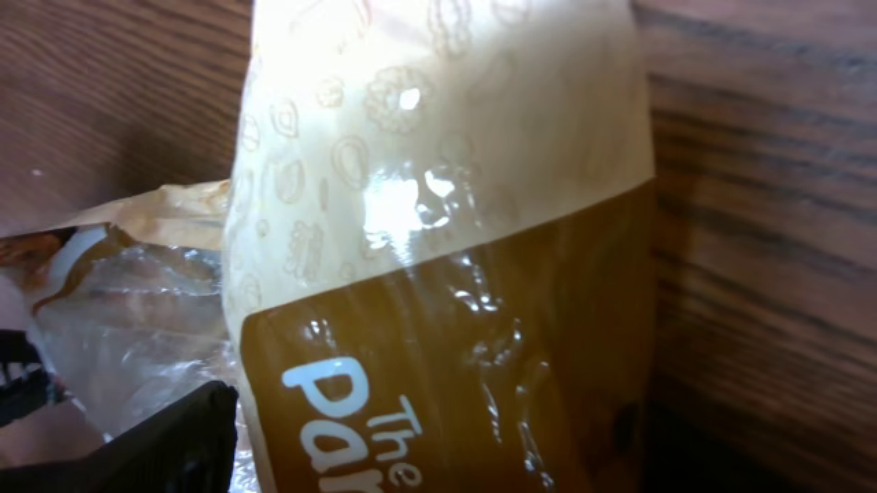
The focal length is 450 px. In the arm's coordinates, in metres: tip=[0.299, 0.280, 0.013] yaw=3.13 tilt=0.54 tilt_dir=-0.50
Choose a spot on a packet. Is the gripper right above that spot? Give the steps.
Packet: at (436, 264)
Where the gripper would land: (433, 407)
Gap right in the image ~ 0.010 m
Gap up in the image ~ 0.036 m
Image right, in the arm's axes = (cos(yaw), sin(yaw)) = (cos(3.13), sin(3.13)) = (-1.000, 0.012)
Image up, in the arm's axes = (-sin(yaw), cos(yaw)) = (-0.012, -1.000)
Move = gap right * image right + gap up * image up = 0.010 * (-1.000, 0.012) + 0.036 * (-0.012, -1.000) = (-0.010, -0.036) m
Goal = tip + move = (0.299, 0.280) + (-0.010, -0.036) = (0.289, 0.244) m
Distance to move = sqrt((-0.010)**2 + (-0.036)**2) = 0.037 m
Lined up (within 0.02 m)? 0.037 >= 0.02, so no
